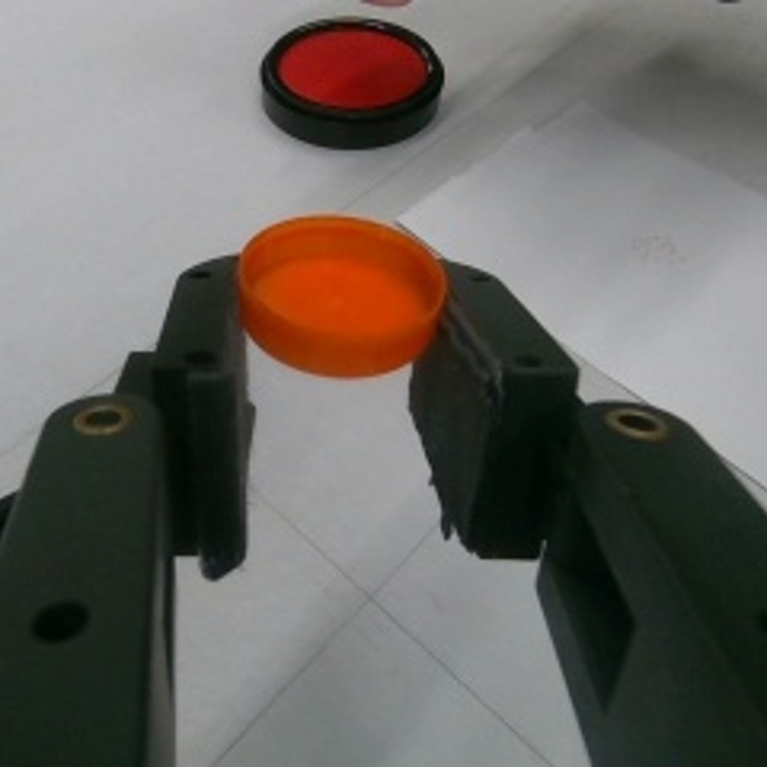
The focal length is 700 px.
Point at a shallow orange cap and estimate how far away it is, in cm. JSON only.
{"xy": [343, 286], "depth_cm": 11.6}
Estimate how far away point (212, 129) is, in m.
0.259
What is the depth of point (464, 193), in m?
0.237
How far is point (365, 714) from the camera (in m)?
0.143
